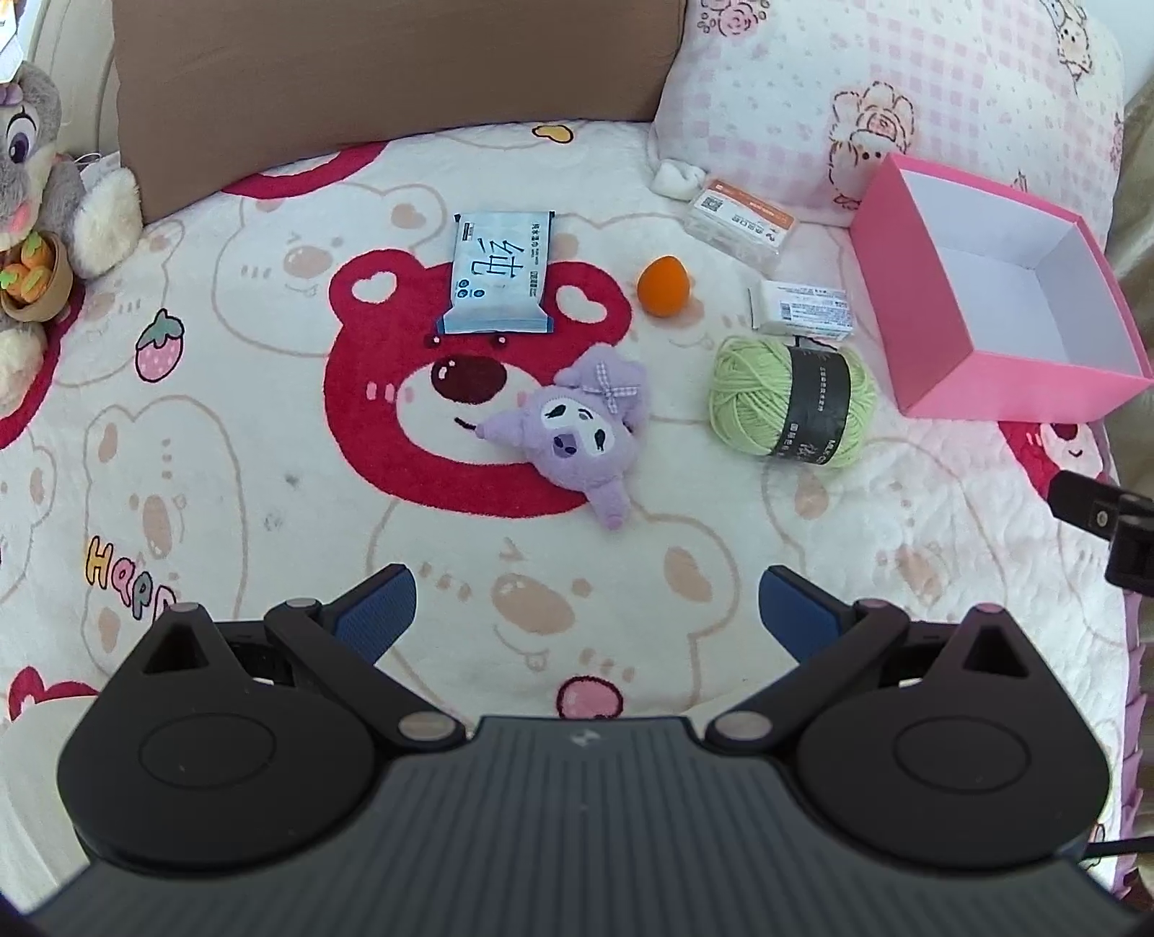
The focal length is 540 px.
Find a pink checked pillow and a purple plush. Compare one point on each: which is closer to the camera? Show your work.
Pink checked pillow: pixel (787, 99), depth ≈ 37.6 cm
Purple plush: pixel (570, 427), depth ≈ 33.4 cm
Depths: 33.4 < 37.6
Closer to the camera: purple plush
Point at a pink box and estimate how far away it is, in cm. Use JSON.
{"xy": [1003, 317], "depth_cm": 42.1}
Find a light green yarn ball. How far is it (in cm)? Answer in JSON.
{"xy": [751, 369], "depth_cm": 31.8}
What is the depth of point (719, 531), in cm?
34.5
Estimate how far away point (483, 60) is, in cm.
39.3
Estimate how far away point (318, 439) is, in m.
0.355
